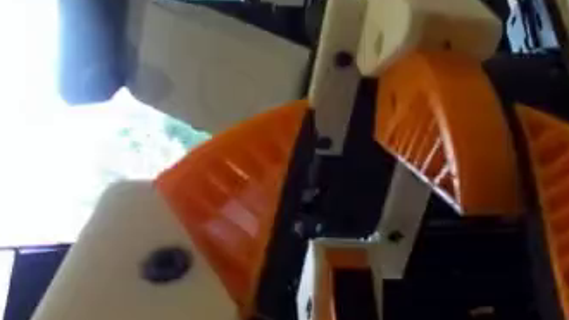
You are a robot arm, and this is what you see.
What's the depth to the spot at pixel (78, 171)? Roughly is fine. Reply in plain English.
3502 millimetres or so.
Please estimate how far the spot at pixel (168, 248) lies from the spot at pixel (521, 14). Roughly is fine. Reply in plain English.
Estimated: 438 millimetres.
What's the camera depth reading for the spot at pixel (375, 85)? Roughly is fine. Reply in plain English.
About 250 millimetres.
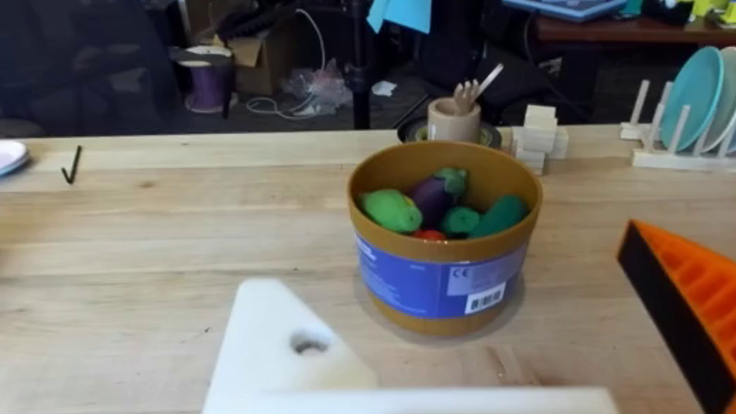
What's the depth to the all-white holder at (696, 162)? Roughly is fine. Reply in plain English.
558 millimetres or so.
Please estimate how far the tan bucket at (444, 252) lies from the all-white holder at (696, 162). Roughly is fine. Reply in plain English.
Estimated: 398 millimetres.
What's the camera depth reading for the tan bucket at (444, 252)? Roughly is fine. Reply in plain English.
About 322 millimetres.
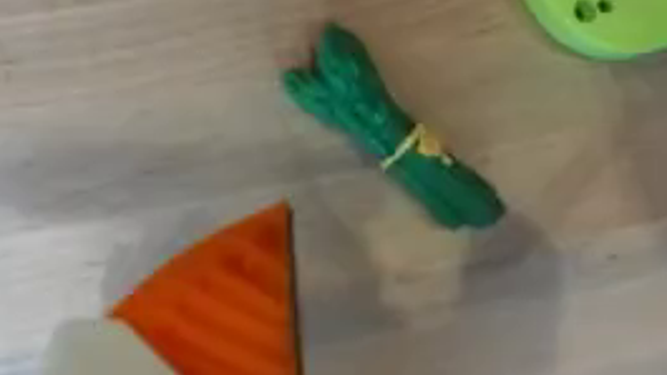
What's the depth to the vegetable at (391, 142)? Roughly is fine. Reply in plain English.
374 millimetres or so.
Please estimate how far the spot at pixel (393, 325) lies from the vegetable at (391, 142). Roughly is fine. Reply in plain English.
Estimated: 77 millimetres.
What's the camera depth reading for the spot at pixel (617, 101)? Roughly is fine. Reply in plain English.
About 417 millimetres.
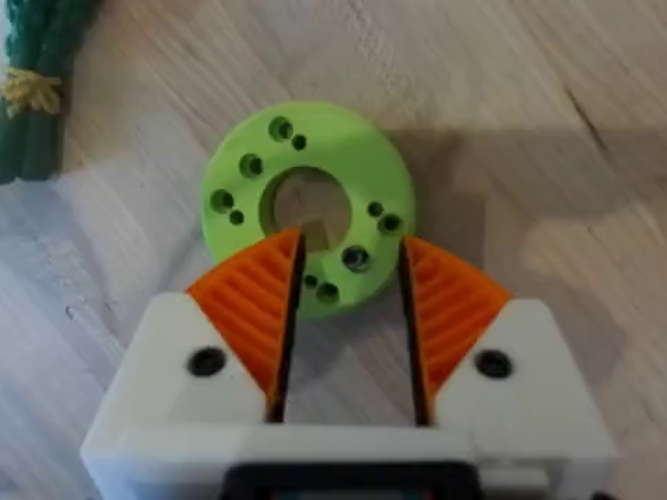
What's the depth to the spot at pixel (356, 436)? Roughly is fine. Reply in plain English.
103 millimetres or so.
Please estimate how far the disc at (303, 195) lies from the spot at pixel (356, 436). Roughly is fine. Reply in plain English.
Estimated: 134 millimetres.
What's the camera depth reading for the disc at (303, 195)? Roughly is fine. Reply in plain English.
About 221 millimetres.
